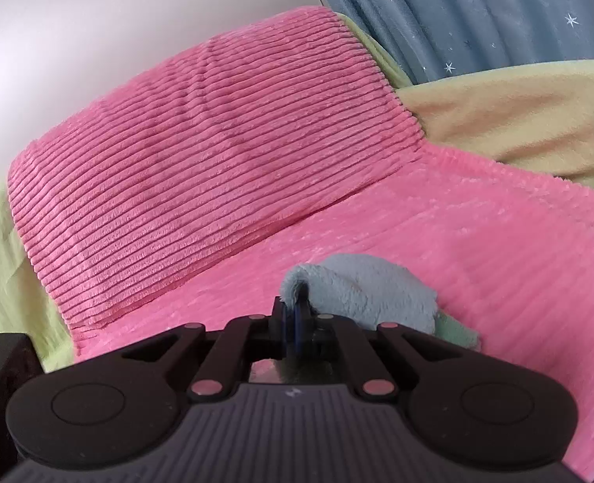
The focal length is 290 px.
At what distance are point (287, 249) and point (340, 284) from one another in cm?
33.3

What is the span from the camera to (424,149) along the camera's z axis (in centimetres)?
58.2

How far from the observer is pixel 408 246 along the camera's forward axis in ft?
1.053

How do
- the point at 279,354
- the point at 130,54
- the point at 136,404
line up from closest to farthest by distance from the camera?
the point at 136,404, the point at 279,354, the point at 130,54

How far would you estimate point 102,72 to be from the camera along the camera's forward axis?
1.858ft

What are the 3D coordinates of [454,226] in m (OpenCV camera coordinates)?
(0.183, -0.017, 0.310)

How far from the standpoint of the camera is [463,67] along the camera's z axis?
2.004 ft

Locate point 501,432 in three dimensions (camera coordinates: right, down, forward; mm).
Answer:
(38, 36, 37)

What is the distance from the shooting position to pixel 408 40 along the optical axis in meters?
0.583

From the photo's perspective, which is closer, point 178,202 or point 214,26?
point 178,202

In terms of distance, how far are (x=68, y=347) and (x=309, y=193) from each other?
652 millimetres

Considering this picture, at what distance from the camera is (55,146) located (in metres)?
0.433

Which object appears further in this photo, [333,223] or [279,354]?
[333,223]

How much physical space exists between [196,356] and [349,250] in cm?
31.4

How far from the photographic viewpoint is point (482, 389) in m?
0.050

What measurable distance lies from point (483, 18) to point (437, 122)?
0.364 meters

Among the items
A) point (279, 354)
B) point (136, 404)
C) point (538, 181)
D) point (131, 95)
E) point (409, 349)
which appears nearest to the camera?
point (136, 404)

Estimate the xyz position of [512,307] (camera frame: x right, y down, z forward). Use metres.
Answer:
(0.165, 0.051, 0.180)

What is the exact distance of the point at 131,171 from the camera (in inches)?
18.55

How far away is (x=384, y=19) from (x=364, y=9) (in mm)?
69

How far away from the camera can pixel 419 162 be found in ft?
1.820
